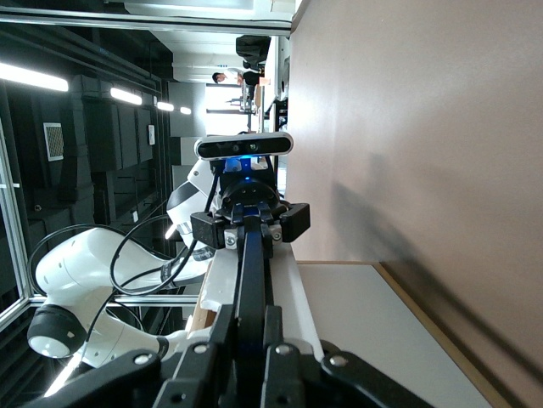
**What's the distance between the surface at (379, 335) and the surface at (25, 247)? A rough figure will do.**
~169 centimeters

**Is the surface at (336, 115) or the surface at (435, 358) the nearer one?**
the surface at (435, 358)

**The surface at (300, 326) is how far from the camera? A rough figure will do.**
~18 centimeters

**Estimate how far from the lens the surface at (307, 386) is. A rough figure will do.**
~11 centimeters

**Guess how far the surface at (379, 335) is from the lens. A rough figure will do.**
~28 centimeters

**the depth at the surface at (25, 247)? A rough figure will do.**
~145 centimeters

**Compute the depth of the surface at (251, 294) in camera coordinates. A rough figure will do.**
~17 centimeters

